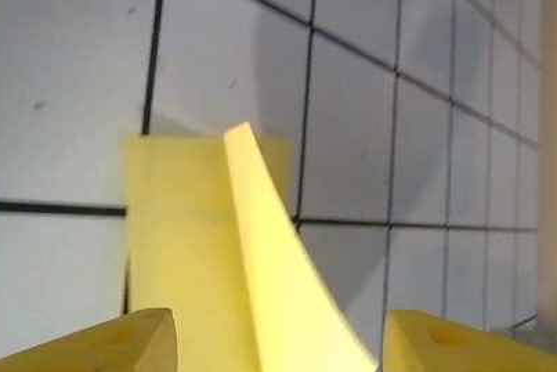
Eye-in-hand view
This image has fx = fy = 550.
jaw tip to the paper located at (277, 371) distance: 144 millimetres
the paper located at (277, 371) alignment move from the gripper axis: right by 1 millimetre / down by 114 millimetres
